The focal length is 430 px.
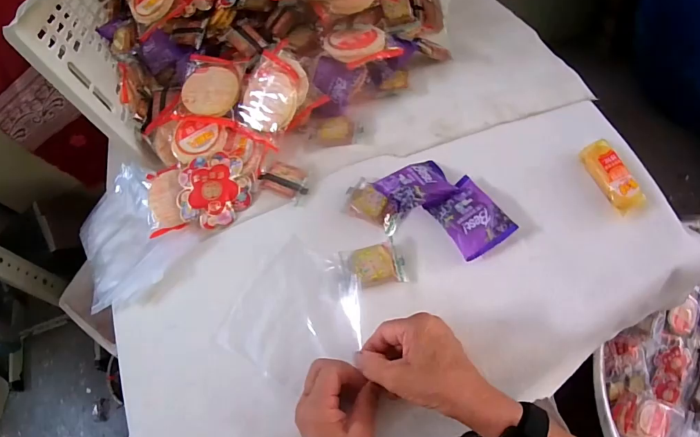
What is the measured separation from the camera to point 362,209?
1.520 ft

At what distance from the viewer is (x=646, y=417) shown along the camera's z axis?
59.1 centimetres

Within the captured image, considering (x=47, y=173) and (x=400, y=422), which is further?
(x=47, y=173)

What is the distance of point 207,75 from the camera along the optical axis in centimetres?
52.9

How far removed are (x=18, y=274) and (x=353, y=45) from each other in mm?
845

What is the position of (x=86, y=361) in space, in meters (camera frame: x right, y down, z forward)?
(-0.739, 0.370, 0.974)

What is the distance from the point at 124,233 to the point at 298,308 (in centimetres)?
30.3

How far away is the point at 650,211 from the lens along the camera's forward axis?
38.7 cm

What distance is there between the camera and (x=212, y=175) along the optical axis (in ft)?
1.693

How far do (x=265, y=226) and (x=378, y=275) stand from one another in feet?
0.506

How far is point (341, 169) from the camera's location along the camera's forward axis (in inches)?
19.82

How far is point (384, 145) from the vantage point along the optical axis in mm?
506

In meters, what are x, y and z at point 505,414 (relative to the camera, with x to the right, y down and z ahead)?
(0.121, 0.145, 0.285)

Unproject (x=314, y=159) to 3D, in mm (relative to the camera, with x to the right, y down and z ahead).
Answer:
(-42, -72, 516)

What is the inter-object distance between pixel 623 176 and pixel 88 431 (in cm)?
126.4

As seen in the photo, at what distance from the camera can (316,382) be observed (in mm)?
349

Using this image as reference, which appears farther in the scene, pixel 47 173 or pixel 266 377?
pixel 47 173

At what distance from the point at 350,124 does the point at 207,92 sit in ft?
0.620

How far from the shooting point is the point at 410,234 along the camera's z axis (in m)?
0.443

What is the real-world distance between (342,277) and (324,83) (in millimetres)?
251
